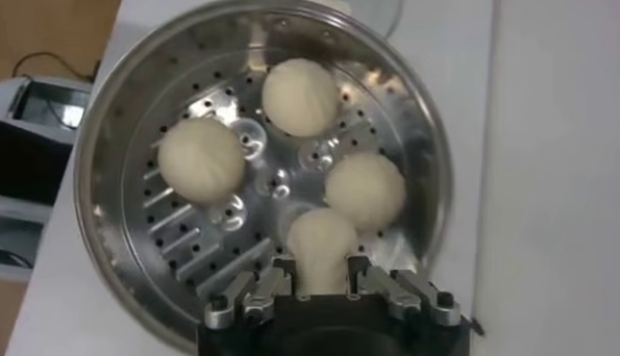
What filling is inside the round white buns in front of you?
I can't tell what's inside them, if anything, just by looking at the outside.
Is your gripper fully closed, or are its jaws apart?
Its jaws are apart.
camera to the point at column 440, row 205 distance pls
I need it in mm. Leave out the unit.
280
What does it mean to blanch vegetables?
Boil briefly, then cool in ice water.
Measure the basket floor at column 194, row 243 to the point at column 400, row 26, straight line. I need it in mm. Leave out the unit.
467
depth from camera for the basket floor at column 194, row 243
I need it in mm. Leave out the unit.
318
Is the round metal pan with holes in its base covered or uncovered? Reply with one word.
Uncovered
